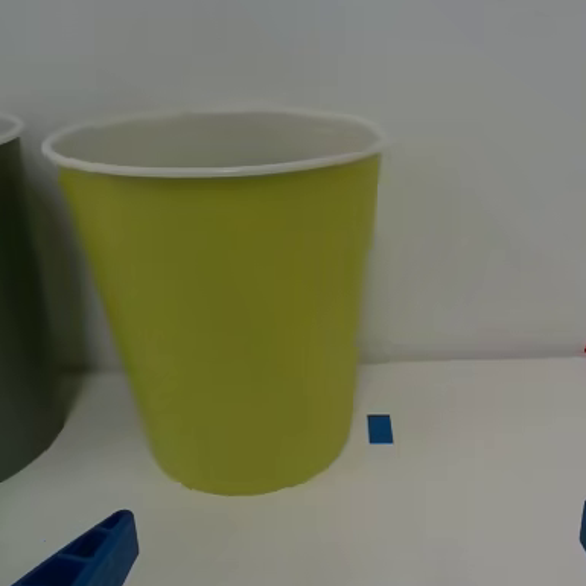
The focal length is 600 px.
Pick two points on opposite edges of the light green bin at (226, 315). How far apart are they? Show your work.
Actual size: about 27.7 cm
Edges: (211, 111), (221, 493)
Size in pixels = sqrt((221 - 211)^2 + (493 - 111)^2) = 382 px
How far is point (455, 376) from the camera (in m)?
0.560
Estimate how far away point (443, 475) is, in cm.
44.1
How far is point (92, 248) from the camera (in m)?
0.337
